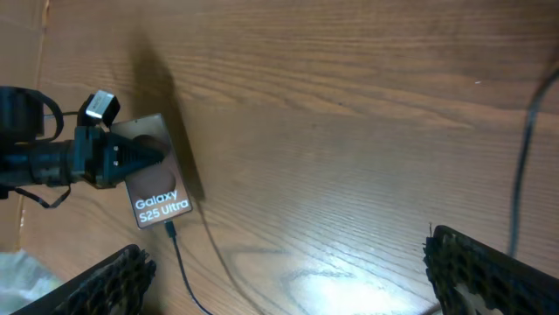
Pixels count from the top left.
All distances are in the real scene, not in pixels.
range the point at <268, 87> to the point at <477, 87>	23.3 cm
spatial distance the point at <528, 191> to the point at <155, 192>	42.1 cm
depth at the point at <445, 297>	8.2 cm
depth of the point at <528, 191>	24.6 cm
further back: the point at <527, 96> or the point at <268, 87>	the point at <268, 87>
